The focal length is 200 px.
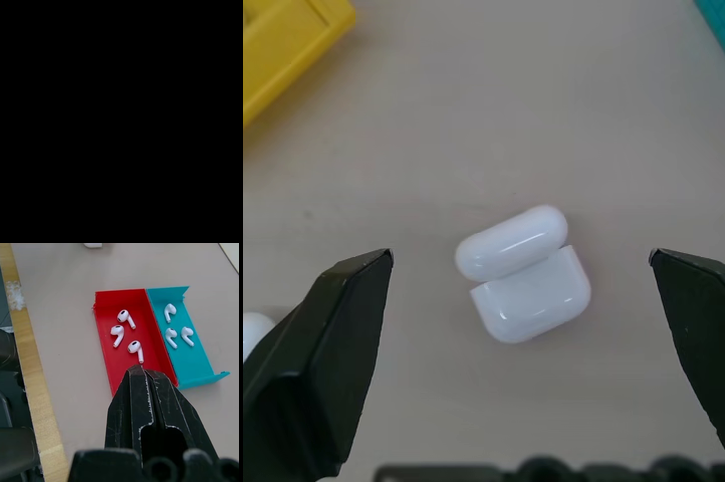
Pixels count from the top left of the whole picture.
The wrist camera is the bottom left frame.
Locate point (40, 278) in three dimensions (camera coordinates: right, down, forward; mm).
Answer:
(-122, -129, 305)

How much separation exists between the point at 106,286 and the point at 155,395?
281mm

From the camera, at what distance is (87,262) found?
33.1 centimetres

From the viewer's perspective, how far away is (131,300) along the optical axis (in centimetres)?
29.3

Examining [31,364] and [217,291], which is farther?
[217,291]

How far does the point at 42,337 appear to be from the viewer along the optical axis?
0.266m

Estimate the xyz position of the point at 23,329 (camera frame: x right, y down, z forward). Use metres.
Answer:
(-0.129, -0.044, 0.268)

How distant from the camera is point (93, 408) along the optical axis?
23.5 centimetres

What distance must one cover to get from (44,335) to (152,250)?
25.9 cm

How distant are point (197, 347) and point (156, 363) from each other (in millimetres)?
73

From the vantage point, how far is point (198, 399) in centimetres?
25.4

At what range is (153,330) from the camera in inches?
10.61

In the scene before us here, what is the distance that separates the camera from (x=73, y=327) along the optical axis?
0.909 feet

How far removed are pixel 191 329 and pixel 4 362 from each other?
1.389 ft

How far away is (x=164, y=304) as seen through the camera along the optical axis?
31.2cm

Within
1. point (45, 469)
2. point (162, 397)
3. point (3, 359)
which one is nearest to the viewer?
point (162, 397)

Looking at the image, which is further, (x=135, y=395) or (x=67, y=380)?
(x=67, y=380)
